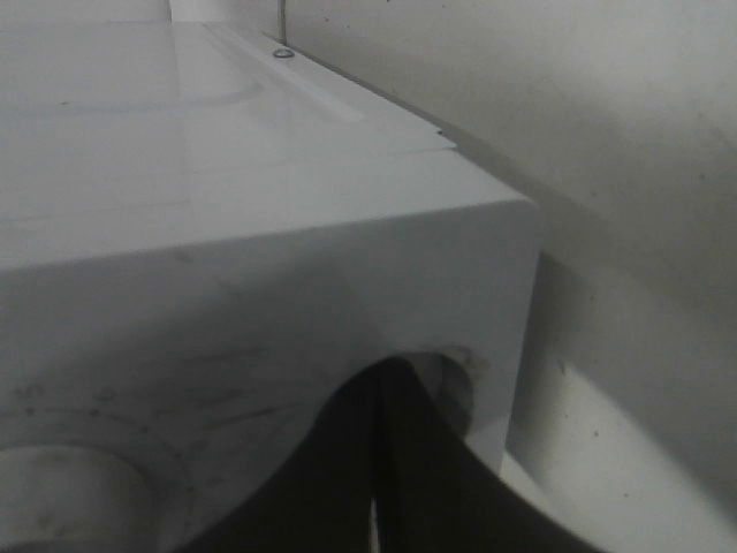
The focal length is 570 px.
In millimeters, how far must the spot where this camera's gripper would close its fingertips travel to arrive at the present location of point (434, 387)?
15

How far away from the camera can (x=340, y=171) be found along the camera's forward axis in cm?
11.5

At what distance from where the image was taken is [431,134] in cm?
14.3

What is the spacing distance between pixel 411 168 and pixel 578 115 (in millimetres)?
38

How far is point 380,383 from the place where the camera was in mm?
105

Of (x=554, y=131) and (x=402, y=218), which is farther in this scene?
(x=554, y=131)

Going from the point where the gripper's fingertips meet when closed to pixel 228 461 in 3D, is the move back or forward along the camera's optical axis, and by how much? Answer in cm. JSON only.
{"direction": "back", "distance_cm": 1.8}

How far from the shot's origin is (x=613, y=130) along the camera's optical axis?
0.378 ft

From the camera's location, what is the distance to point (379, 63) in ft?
0.703

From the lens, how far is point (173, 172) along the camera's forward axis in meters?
0.107

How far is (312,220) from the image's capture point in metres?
0.094

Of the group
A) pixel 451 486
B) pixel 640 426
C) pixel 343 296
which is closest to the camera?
pixel 451 486

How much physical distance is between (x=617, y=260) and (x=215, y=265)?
80mm

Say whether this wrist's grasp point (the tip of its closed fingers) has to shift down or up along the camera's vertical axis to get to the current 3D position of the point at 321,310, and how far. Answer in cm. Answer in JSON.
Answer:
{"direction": "up", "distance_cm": 2.2}

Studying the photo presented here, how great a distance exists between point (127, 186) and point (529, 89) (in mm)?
92

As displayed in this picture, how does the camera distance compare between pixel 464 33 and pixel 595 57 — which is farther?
pixel 464 33

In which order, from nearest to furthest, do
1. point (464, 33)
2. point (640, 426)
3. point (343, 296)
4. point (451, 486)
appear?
1. point (451, 486)
2. point (343, 296)
3. point (640, 426)
4. point (464, 33)

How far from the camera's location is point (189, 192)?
99 mm

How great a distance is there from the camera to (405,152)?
0.129 metres

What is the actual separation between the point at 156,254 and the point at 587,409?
0.101m

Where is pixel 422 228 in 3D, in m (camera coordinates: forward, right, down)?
(0.100, 0.009, -0.005)

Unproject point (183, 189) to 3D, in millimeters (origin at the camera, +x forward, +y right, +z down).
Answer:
(100, -32, -11)

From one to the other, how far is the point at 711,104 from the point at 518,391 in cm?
8.8

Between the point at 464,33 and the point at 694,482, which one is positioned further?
the point at 464,33

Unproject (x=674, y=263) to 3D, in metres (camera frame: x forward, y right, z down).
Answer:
(0.106, 0.056, 0.001)

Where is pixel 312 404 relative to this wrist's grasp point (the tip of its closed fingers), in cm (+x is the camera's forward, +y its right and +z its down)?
(-1.6, -1.0, -0.4)
